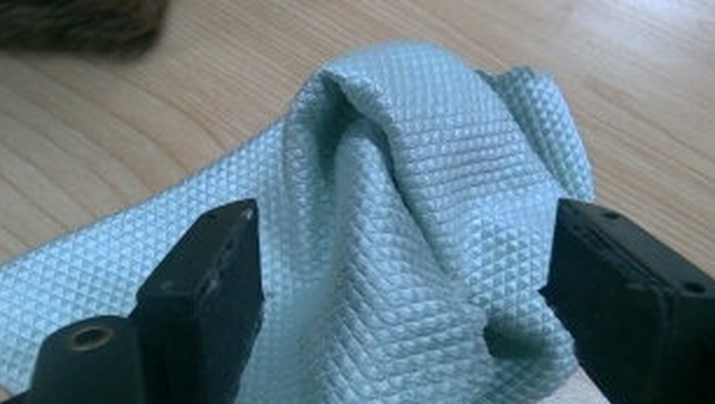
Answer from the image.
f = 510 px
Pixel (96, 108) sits 169 mm from the camera.
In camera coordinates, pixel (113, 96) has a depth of 172 mm.
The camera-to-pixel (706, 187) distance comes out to 173 mm.
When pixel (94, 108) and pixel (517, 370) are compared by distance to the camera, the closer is pixel (517, 370).
